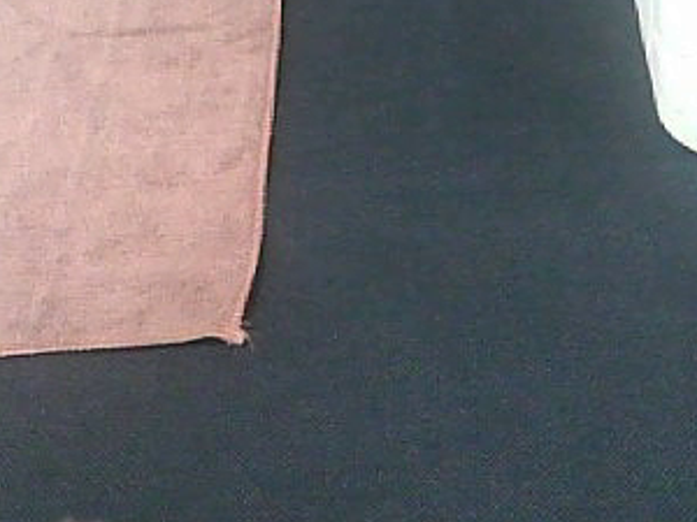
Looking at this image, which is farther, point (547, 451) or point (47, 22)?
point (47, 22)

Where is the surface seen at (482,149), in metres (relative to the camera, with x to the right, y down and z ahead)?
(0.056, -0.047, 0.485)

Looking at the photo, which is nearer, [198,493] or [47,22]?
[198,493]

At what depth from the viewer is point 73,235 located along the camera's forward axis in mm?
481

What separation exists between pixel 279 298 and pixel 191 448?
71mm

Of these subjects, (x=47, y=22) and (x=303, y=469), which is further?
(x=47, y=22)

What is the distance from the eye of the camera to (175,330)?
1.454 ft

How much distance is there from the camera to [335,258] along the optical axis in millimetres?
457

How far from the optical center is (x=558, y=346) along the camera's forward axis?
0.417m

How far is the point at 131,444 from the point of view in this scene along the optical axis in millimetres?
413

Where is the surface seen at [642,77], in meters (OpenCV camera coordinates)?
(0.128, -0.080, 0.502)

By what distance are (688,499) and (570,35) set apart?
0.236 meters

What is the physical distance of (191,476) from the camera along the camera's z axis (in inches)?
15.80

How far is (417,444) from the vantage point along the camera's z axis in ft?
1.307

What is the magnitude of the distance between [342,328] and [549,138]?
12.7 centimetres

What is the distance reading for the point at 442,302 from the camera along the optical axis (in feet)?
1.433

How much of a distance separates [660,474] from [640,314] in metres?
0.067

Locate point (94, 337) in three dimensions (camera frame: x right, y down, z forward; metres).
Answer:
(-0.095, 0.029, 0.446)

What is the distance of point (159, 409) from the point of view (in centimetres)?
42.1

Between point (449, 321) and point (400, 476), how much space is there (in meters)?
0.068

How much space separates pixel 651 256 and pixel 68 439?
8.86 inches
